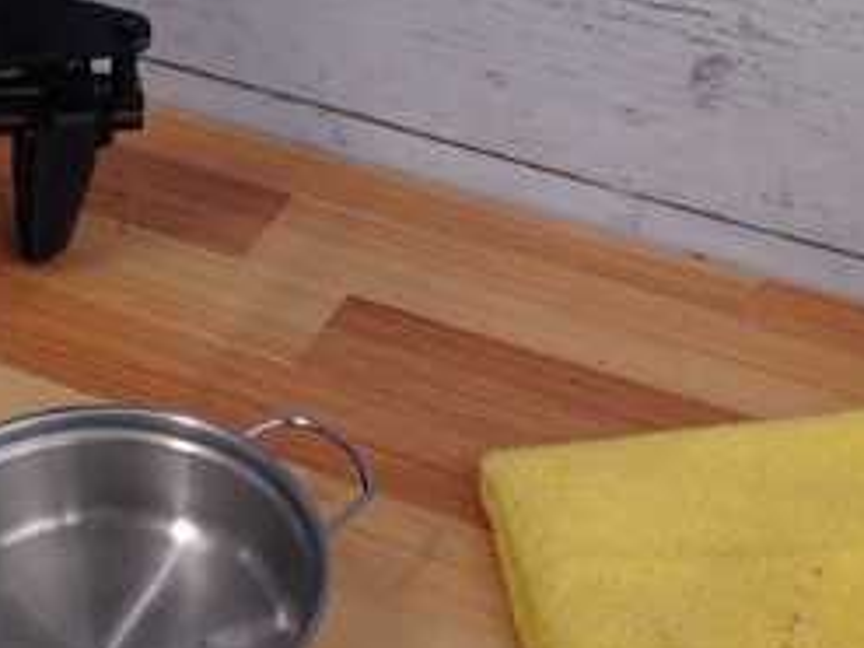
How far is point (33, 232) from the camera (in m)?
0.534
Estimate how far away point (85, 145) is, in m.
0.512
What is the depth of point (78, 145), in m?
0.512
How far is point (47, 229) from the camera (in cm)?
53.4
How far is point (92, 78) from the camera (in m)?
0.518
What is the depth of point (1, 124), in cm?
51.5
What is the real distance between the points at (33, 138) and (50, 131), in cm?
0.7
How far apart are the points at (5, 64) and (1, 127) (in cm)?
2.5
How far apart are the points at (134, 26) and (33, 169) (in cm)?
4.4
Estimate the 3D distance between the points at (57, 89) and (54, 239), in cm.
4.4
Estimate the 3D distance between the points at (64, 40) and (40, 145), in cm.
2.6
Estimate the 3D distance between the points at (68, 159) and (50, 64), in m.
0.023
